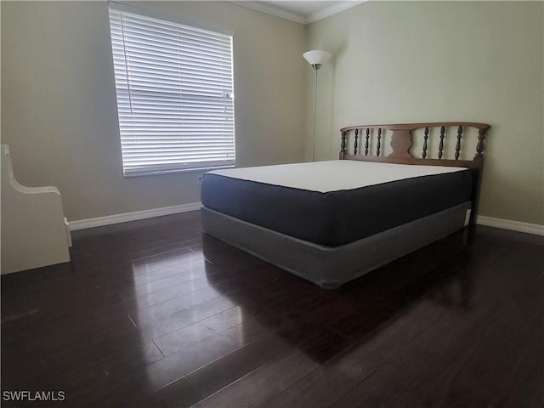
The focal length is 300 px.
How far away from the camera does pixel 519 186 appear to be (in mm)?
2602

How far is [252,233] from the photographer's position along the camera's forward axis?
2.04 m

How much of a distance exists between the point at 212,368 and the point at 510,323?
1.29 meters

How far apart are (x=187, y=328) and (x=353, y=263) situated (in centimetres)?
92

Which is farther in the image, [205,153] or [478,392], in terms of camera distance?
[205,153]

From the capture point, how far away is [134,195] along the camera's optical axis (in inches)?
120

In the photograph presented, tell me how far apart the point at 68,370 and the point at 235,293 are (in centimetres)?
76

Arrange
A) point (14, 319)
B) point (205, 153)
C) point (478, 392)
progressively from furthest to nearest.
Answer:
point (205, 153)
point (14, 319)
point (478, 392)

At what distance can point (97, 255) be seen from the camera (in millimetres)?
2154

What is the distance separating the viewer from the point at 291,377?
3.41 feet

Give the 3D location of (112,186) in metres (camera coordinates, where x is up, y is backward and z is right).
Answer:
(0.17, -2.91, -1.52)

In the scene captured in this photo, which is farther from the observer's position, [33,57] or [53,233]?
[33,57]

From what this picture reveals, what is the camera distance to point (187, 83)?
321 cm

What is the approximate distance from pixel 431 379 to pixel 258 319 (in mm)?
700

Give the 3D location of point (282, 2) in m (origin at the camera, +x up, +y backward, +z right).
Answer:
(2.36, -3.58, 0.12)

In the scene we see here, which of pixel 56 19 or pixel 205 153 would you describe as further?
pixel 205 153

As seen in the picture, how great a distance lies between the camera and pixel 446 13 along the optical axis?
2816 mm

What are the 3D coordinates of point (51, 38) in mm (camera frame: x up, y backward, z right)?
(1328, -2449, -1772)

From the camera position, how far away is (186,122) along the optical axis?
3275 mm

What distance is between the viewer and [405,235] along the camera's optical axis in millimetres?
2004

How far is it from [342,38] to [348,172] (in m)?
2.15

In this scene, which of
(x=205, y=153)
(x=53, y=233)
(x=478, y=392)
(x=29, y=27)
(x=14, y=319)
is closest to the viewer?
(x=478, y=392)

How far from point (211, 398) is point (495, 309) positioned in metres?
1.35
